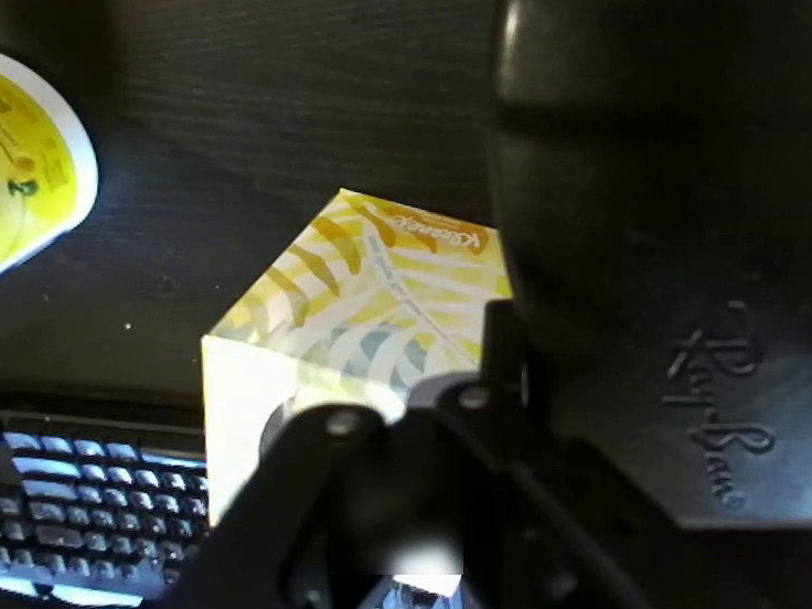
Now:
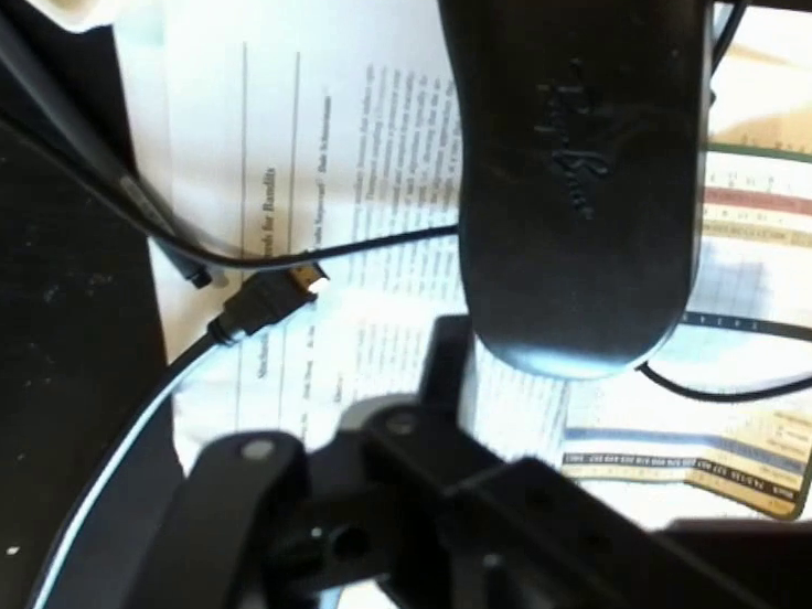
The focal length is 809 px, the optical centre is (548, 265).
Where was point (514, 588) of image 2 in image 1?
on the gripper
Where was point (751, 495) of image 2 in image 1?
out of view
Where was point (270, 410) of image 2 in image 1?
out of view
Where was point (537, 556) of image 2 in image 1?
on the gripper
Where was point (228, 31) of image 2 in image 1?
out of view
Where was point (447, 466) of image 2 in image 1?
on the gripper
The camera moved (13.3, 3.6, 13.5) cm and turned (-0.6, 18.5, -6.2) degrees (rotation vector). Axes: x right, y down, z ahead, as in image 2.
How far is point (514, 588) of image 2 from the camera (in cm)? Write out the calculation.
Match in image 1: it moves with the camera, so can't triangulate
Estimated depth ≈ 9.4 cm
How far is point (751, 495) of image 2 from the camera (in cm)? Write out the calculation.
Match in image 1: out of view, so can't triangulate
Estimated depth ≈ 34.9 cm
